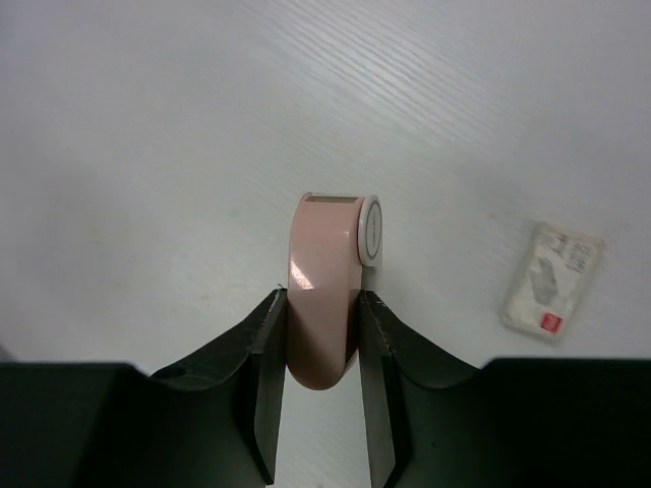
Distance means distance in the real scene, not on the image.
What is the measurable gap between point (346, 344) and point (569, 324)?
5.76 inches

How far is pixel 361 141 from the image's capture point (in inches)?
9.09

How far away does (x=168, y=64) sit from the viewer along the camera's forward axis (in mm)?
261

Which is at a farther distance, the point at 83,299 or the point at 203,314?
the point at 83,299

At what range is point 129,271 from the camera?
277mm

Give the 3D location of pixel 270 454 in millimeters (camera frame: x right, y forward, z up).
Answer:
(-13, 100, -54)

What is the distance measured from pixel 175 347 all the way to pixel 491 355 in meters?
0.20

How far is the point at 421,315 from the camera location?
22.7 centimetres

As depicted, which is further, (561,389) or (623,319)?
(623,319)

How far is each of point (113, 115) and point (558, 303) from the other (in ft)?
0.97

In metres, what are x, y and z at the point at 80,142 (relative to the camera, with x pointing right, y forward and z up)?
(-0.171, 0.282, 0.071)

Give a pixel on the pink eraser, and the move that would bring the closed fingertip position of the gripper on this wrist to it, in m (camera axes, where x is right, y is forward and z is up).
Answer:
[324, 253], offset (0.001, -0.021, 0.017)

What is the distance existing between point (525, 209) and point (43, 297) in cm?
33.5

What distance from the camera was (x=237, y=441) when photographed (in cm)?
6.6

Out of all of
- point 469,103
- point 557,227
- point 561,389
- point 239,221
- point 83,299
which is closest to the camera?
point 561,389

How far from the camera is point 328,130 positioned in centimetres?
23.6

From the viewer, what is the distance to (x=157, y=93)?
26.4 centimetres

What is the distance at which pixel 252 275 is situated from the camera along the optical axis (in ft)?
0.83
